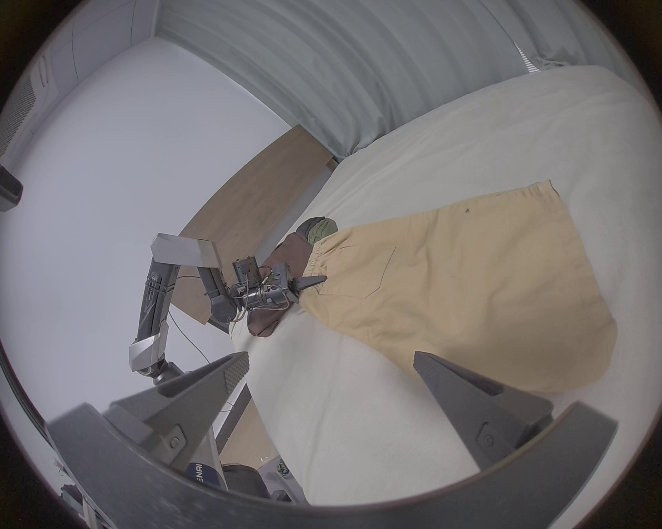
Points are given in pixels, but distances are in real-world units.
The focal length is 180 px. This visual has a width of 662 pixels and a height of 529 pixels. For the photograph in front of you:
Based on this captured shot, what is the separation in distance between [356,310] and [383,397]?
13.2 cm

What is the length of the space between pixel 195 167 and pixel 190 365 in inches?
46.14

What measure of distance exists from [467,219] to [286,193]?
43.36 inches

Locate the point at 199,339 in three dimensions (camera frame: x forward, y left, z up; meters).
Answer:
(0.811, 0.726, -0.408)

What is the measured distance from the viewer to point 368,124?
1.001 meters

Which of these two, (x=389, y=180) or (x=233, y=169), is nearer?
(x=389, y=180)

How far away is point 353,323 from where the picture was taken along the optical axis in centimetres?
26.8

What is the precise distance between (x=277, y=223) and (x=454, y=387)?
1.147 metres

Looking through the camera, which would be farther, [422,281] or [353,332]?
[353,332]

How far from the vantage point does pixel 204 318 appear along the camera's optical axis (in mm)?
812

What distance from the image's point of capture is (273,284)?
1.260 ft

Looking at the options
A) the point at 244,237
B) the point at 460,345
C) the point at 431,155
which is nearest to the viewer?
the point at 460,345

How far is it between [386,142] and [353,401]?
1.113 m

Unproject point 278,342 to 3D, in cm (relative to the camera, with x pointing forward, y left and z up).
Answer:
(41.8, 13.0, -19.2)

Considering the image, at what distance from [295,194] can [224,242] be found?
55.7 centimetres

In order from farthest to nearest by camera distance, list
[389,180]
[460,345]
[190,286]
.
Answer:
[190,286]
[389,180]
[460,345]

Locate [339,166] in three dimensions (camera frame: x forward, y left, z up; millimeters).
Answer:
(1259, -70, 758)

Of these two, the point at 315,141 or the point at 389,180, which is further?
the point at 315,141

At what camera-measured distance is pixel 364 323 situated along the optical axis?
25.5cm

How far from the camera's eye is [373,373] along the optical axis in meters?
0.209

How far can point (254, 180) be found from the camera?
101.1 centimetres

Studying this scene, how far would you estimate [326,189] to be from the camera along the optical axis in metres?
1.043

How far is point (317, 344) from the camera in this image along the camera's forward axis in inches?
12.53
